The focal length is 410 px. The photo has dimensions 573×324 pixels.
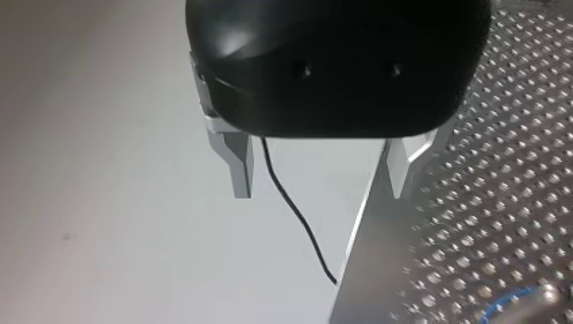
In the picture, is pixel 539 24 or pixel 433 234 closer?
pixel 433 234

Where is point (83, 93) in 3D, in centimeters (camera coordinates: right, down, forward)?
(-74.7, -29.1, 148.0)

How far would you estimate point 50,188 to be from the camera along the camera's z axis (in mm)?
1303

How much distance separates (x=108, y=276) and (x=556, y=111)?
43.18 inches

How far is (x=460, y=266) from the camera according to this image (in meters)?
0.34

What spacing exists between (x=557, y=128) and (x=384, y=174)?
171mm

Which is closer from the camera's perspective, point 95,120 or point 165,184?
point 165,184

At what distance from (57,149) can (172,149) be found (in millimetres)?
416

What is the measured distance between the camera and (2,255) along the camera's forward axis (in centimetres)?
120.5

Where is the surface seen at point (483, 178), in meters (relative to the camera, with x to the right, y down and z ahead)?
(0.177, 0.004, 0.379)

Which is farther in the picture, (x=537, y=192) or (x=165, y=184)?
(x=165, y=184)

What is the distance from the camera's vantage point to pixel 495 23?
0.47 m

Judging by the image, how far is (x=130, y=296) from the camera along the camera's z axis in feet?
3.56

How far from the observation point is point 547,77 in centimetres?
42.3

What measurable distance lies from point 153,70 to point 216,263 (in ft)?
2.53

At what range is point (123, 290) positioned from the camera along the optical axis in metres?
1.09

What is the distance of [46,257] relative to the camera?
3.872 feet
